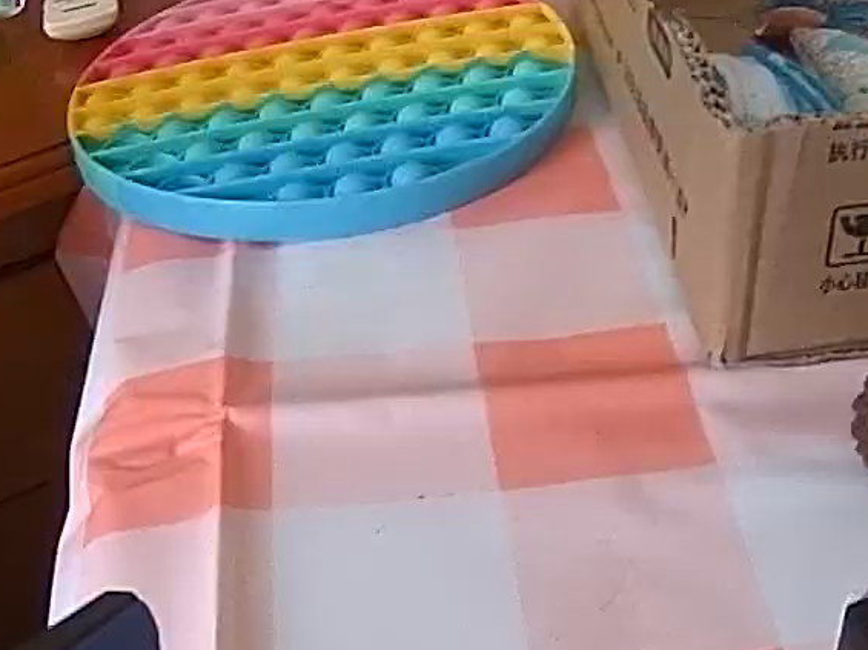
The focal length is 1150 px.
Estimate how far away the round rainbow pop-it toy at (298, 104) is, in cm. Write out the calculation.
Real size ≈ 19.0 cm
Edges: (69, 133), (574, 70)
Size in pixels = √((574 − 69)² + (133 − 70)²) = 509 px
Distance from the camera = focal length × real size ÷ size in pixels = 1150 × 19.0 ÷ 509 = 42.9 cm
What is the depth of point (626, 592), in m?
0.26
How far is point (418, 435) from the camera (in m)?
0.30
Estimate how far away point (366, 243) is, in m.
0.36
